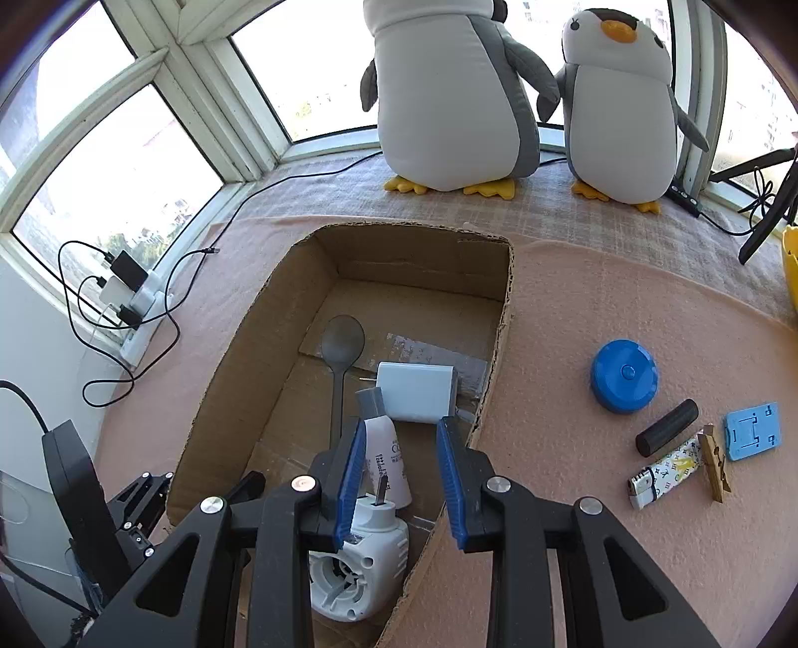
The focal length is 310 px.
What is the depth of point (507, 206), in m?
0.274
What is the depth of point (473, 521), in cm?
6.6
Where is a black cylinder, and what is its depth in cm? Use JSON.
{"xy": [655, 435], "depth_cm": 13.3}
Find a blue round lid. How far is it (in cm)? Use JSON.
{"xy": [624, 379], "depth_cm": 15.7}
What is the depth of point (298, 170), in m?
0.458
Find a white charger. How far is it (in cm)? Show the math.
Position in the image: (417, 392)
Opposite edges: (414, 421), (418, 364)
Size in pixels = √((418 − 414)² + (421 − 364)²) = 57 px
True size ≈ 3.4 cm
Depth = focal length × true size ÷ size in pixels = 310 × 3.4 ÷ 57 = 18.5 cm
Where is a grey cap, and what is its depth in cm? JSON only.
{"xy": [369, 399], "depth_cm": 17.2}
